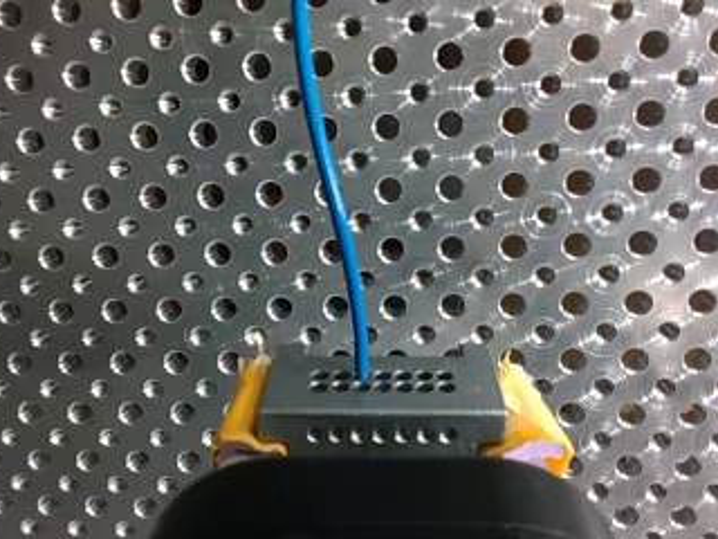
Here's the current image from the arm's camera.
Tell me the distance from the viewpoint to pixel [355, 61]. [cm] Close to 21.3 cm.
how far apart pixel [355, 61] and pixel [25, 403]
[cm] It comes to 17.6 cm.
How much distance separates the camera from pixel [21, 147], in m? Its depth is about 0.233 m.
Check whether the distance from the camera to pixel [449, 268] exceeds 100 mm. yep
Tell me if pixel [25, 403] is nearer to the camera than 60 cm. yep
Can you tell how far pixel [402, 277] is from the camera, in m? The depth is 0.228 m.
